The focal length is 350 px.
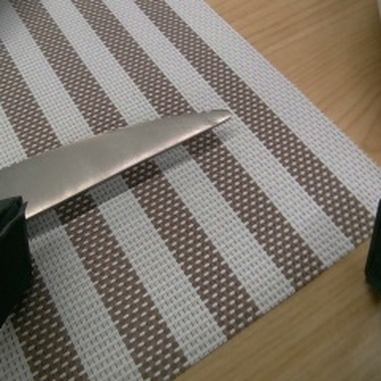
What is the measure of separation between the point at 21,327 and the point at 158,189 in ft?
0.17

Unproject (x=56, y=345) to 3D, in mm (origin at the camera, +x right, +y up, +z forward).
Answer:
(-34, -39, 85)

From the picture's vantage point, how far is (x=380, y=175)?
0.371 ft

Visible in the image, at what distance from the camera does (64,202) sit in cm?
9.6

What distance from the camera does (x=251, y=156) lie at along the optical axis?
11.4 centimetres

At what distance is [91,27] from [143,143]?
68 mm

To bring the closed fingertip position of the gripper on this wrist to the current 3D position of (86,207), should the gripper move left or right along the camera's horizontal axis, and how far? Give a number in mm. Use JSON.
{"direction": "left", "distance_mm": 33}

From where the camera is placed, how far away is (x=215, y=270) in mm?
96

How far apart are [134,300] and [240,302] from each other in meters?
0.03

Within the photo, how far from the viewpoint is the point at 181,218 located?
0.10 metres

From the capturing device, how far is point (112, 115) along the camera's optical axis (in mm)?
118

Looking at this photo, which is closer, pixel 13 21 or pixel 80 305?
pixel 80 305

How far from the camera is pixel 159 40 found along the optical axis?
0.447 ft

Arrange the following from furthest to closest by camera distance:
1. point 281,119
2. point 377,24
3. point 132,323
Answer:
point 377,24 → point 281,119 → point 132,323

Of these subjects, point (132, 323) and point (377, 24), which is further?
point (377, 24)

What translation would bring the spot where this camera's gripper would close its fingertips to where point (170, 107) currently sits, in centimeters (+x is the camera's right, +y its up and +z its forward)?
(-0.8, 3.7, 0.7)

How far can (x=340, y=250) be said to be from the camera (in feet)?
0.33

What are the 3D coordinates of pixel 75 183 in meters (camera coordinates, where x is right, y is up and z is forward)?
(-0.033, 0.002, 0.098)

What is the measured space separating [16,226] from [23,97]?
6.6 cm

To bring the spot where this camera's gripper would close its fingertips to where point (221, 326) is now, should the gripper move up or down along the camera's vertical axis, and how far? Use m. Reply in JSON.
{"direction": "down", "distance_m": 0.028}

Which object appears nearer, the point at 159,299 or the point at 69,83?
the point at 159,299

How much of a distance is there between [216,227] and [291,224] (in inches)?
0.87

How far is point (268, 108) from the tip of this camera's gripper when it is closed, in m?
0.04

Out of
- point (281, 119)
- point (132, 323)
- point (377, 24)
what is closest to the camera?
point (132, 323)

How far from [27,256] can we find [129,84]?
0.07 meters

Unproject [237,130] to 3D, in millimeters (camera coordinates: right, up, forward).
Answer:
(16, 20, 118)

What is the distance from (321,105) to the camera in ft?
0.41
